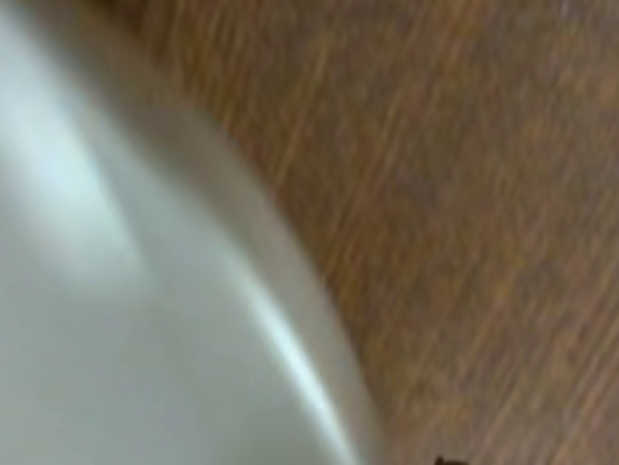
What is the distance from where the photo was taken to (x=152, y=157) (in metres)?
0.111

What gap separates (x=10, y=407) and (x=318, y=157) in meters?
0.069

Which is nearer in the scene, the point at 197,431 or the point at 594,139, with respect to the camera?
the point at 594,139

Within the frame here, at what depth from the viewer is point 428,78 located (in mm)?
96

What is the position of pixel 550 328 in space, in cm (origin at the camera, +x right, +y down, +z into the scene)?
(3.3, 1.3, 10.2)

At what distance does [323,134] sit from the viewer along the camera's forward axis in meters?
0.103

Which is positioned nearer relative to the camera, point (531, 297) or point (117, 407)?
point (531, 297)

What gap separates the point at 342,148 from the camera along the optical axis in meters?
0.102

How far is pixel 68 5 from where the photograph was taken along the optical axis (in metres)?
0.108

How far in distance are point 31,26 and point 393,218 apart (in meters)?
0.057

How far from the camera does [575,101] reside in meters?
0.092

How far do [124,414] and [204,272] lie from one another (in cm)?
2.9

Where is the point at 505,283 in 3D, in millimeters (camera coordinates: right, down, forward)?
(27, 7, 102)

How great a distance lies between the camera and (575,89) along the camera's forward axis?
91mm

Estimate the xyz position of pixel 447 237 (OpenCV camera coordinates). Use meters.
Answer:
(0.019, 0.001, 0.102)

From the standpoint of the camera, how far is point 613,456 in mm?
105

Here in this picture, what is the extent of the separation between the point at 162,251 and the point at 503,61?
0.055 meters

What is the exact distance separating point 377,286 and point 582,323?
0.095 feet

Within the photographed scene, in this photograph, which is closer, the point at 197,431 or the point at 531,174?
the point at 531,174

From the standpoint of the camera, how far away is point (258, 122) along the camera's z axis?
105 millimetres

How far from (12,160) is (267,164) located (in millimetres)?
38
